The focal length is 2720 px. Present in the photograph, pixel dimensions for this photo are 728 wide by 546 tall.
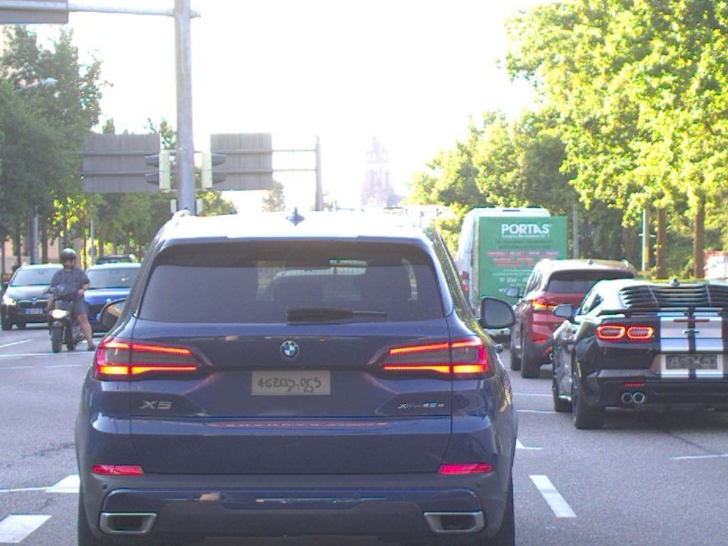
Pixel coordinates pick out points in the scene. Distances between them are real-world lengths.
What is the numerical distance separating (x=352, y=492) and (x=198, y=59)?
30408mm

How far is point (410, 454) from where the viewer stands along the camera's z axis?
36.5ft

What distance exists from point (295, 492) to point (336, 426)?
1.03 feet

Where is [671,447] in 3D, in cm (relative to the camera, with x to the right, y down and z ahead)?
(255, 144, 2251)

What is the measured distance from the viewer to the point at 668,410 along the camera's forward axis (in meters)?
23.1

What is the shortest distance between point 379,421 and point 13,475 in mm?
9074

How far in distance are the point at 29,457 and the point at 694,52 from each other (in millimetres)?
36397

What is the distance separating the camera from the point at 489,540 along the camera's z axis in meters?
11.3

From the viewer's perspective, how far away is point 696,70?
53.1 meters

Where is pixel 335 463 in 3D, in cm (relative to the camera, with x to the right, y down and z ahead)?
(-12, 77, 1108)

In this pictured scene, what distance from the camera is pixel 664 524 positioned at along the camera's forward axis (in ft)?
52.7

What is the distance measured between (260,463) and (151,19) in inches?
1205

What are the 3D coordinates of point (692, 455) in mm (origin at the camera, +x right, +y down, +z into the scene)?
(2589, 1427, 21388)

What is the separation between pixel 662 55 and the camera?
185 feet

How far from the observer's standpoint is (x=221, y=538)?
11.0m

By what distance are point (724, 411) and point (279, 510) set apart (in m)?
12.6

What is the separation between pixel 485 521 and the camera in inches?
438

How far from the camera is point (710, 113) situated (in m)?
60.1
